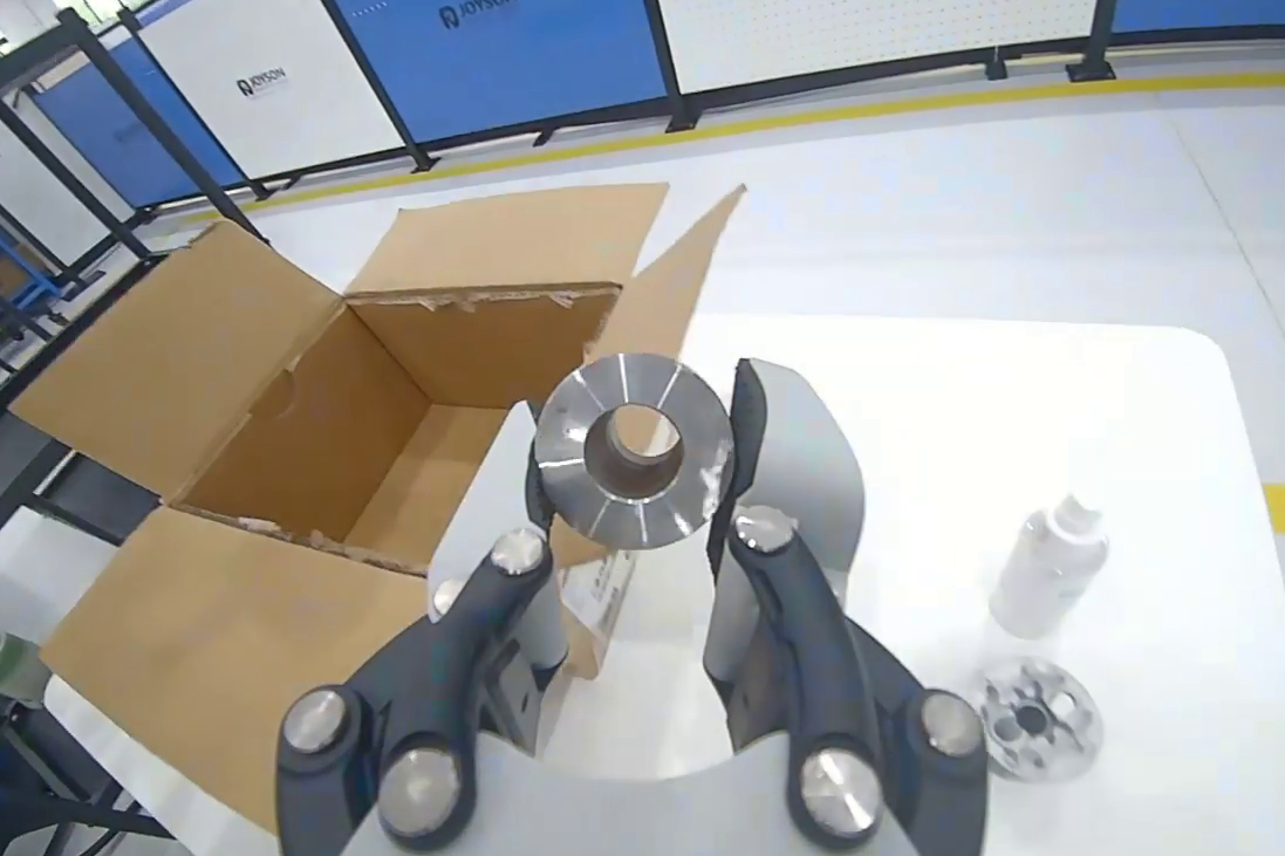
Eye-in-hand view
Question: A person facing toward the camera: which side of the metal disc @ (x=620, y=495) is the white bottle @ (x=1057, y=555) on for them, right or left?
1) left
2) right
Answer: 1) left

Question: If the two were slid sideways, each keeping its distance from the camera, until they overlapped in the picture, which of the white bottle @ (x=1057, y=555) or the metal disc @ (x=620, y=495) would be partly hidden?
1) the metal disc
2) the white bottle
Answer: 2) the white bottle

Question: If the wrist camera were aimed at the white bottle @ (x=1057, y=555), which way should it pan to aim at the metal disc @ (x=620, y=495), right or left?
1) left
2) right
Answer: 1) left

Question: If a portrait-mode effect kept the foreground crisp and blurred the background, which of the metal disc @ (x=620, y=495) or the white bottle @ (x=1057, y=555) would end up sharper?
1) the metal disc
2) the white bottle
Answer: 1) the metal disc

